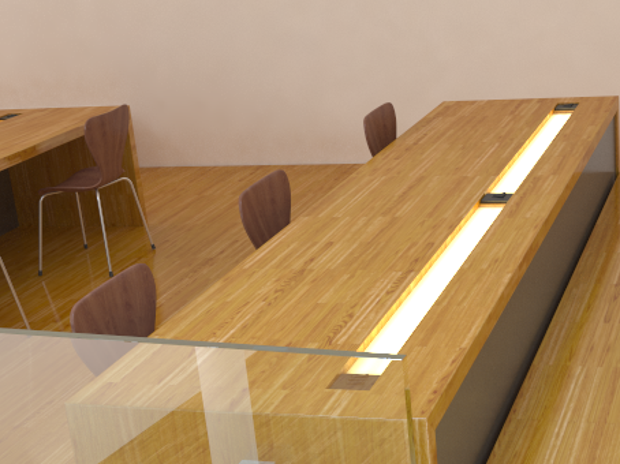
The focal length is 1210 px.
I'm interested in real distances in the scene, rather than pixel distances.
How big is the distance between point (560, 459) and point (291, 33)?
4673 mm

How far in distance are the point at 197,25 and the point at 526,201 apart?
156 inches

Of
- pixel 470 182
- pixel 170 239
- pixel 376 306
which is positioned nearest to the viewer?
pixel 376 306

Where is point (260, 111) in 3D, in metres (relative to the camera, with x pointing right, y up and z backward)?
(-0.29, 0.70, -7.19)

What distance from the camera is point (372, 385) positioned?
2.10 m

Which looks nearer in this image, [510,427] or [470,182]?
[510,427]

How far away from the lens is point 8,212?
250 inches

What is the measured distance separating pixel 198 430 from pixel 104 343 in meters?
0.25

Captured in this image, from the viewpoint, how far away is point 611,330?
3.37m

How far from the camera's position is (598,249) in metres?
4.10

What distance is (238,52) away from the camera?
281 inches

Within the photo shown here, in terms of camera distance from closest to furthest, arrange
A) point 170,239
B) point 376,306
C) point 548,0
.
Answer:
point 376,306 → point 170,239 → point 548,0

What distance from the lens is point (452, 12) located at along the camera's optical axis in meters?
6.64

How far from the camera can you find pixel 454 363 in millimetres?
2450

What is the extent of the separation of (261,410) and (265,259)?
1.10 meters

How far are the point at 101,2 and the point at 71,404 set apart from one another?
17.3 ft

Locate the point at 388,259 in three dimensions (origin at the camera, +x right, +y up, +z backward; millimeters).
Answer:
(207, -74, -3178)

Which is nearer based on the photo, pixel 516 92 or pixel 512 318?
pixel 512 318

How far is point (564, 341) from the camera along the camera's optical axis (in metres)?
3.33

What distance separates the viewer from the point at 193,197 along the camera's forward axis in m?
6.67

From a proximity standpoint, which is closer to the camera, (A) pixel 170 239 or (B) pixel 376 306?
(B) pixel 376 306

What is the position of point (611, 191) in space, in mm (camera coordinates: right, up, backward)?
(1201, 161, -4798)

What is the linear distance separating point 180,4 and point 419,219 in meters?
4.00
